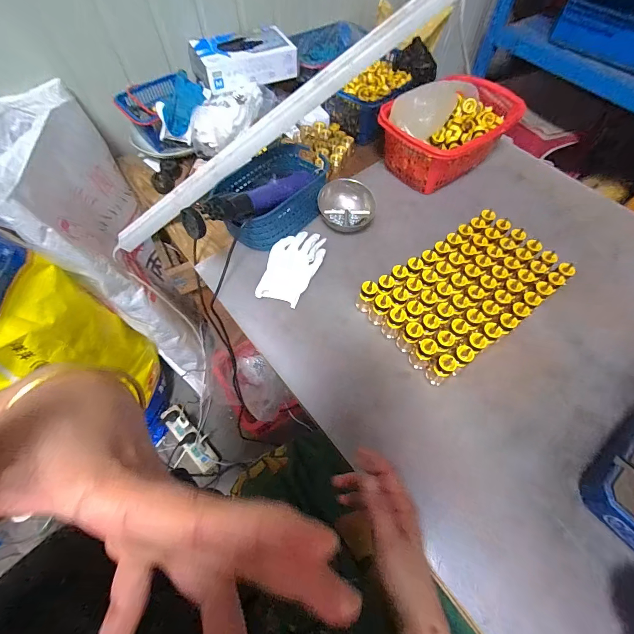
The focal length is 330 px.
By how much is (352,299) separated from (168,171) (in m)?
0.552

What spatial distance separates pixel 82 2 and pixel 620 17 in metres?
1.496

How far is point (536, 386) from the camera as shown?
0.497 metres

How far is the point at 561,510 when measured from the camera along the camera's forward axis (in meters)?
0.419

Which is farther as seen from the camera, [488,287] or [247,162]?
[247,162]

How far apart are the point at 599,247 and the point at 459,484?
50.7 centimetres

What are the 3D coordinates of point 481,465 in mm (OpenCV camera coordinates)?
(225, 203, 450)

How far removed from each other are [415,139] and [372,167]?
0.145 metres

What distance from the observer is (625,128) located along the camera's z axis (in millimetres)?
1291

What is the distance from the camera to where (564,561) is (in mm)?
400

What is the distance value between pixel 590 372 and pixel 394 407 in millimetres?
330

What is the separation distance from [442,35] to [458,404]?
1179 millimetres

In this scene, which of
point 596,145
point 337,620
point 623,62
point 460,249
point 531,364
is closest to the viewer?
point 337,620

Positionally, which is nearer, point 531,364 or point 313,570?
point 313,570

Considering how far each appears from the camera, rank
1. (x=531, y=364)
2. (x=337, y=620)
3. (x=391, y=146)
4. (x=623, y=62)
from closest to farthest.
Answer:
(x=337, y=620) → (x=531, y=364) → (x=391, y=146) → (x=623, y=62)

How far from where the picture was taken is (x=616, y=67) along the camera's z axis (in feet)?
3.631

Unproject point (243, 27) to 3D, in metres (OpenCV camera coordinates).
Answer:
(-0.175, -0.685, 0.781)

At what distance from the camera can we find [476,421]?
0.477m

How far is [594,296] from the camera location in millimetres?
592

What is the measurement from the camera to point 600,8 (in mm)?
1065

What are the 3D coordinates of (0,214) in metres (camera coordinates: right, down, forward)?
(-0.472, -0.153, 0.491)

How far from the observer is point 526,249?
56.5 cm

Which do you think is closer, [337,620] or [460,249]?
[337,620]
